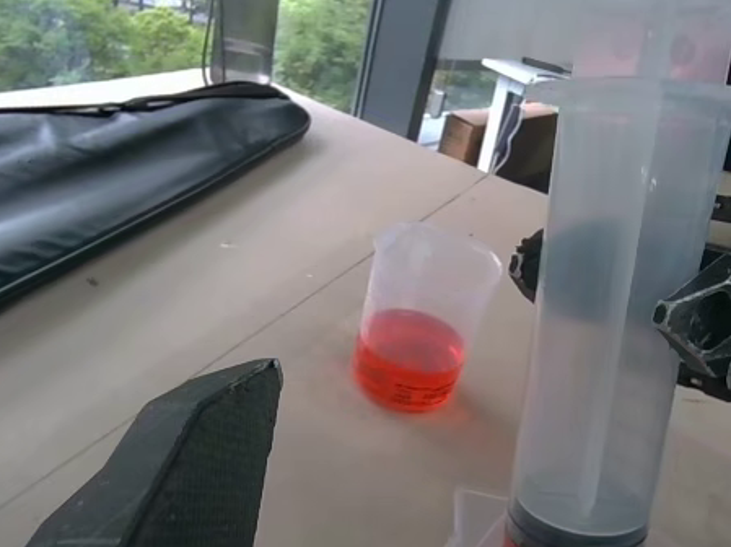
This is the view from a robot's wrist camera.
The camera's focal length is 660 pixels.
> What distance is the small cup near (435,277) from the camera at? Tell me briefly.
Along the camera's viewing axis, the small cup near (435,277) is 37.3 centimeters out.
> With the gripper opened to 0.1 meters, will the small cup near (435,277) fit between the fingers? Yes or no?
yes
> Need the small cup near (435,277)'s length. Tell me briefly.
The physical length of the small cup near (435,277) comes to roughly 11.2 centimeters.
